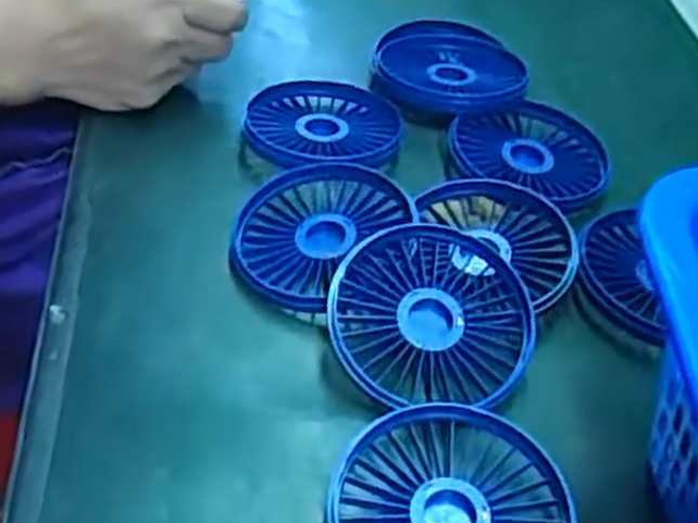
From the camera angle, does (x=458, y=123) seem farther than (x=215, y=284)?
Yes

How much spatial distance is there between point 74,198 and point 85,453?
0.156 m

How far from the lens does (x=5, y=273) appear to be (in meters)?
0.577

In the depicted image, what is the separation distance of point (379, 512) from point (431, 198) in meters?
0.180

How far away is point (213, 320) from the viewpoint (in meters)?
0.380

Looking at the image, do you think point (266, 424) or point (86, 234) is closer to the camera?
point (266, 424)

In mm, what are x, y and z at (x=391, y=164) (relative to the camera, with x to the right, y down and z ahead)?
(23, -53, 467)

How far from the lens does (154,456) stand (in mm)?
325

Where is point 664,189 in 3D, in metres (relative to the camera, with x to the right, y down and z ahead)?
(0.108, -0.024, 0.297)

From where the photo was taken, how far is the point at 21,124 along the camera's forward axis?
0.597 m

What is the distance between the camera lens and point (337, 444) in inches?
13.52

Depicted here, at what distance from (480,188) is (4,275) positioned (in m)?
0.335

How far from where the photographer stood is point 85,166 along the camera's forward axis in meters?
0.451

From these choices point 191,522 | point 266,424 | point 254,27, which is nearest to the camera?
point 191,522

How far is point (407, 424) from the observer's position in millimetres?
338

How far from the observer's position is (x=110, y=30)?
44.2 cm

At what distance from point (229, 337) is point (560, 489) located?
15.2 centimetres

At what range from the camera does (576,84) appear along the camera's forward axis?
680 millimetres

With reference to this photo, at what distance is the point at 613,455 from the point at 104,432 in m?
0.221

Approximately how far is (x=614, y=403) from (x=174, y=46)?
28.9 cm

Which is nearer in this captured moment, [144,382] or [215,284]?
[144,382]

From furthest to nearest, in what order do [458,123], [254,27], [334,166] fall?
[254,27] > [458,123] > [334,166]

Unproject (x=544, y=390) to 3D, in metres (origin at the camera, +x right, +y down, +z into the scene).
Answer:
(0.090, 0.060, 0.397)
